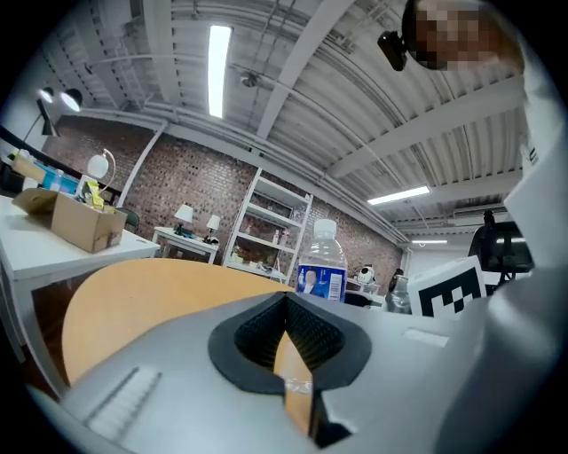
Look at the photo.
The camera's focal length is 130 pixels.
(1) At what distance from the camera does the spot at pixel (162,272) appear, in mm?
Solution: 409 mm
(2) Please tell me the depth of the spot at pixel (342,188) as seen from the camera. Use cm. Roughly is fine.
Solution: 251 cm
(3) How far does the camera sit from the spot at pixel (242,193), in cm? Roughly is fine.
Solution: 229 cm
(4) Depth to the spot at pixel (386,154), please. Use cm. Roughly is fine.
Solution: 143 cm
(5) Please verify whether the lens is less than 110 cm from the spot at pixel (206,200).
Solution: Nope
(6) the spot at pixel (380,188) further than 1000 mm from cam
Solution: Yep
